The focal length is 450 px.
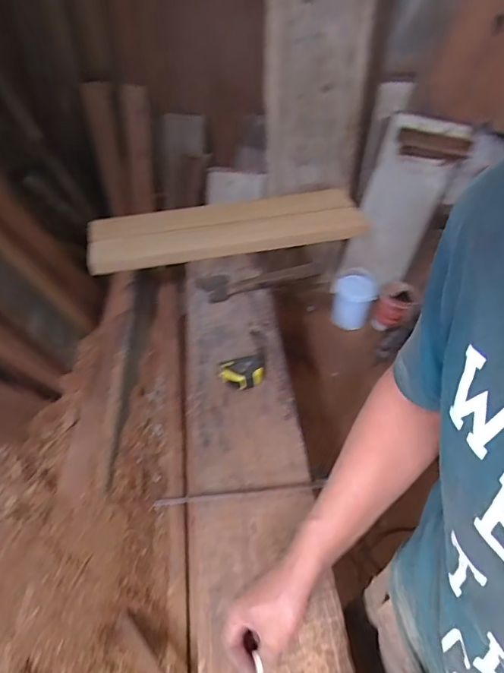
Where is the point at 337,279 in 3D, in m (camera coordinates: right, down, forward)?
(0.415, -0.279, 2.200)

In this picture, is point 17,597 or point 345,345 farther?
point 345,345

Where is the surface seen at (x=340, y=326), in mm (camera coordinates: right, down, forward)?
(443, -51, 2269)

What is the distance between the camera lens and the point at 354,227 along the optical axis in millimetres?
1387

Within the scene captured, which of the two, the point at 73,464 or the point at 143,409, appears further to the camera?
the point at 143,409

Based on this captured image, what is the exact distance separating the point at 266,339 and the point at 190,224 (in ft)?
1.56

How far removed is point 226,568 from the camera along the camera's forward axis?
68.4cm

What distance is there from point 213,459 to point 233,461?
0.04 meters

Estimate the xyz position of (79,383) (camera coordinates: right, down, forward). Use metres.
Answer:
(-0.482, 0.132, 1.263)

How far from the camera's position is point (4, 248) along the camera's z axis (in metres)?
1.16

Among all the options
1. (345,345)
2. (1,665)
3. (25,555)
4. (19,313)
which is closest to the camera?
(1,665)

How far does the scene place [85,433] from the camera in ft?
3.52

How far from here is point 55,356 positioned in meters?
1.21

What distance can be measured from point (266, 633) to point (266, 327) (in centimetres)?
67.3

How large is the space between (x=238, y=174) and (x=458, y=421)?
72.77 inches

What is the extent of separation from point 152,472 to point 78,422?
232 millimetres

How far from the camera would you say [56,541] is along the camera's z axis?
89.1cm

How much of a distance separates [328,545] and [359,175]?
203.5cm

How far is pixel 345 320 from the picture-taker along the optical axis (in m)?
2.25

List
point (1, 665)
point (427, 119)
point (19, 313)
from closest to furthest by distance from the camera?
point (1, 665) → point (19, 313) → point (427, 119)

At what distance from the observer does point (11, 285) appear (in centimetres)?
112.4

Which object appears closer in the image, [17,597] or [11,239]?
[17,597]

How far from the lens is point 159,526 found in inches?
36.29
